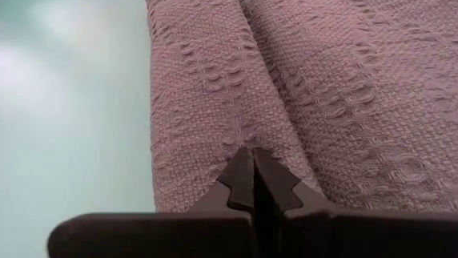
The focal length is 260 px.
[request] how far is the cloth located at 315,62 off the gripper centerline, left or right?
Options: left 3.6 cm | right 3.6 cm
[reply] right 3.6 cm
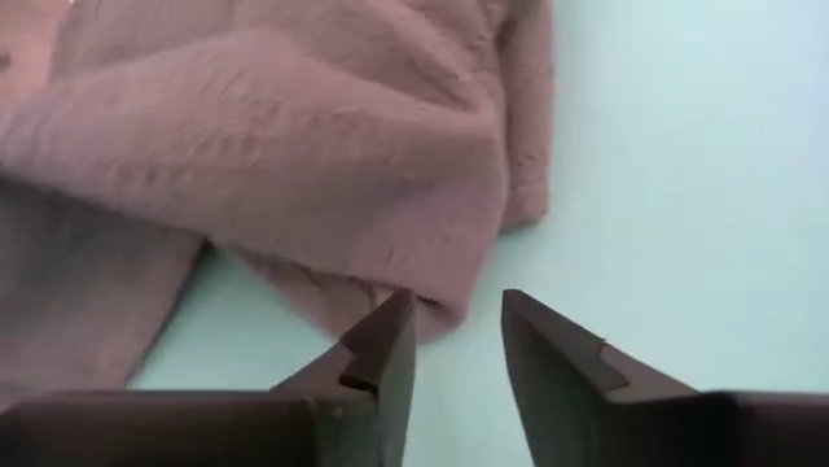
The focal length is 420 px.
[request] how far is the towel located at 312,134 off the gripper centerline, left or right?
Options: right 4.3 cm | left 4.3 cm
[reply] left 4.3 cm
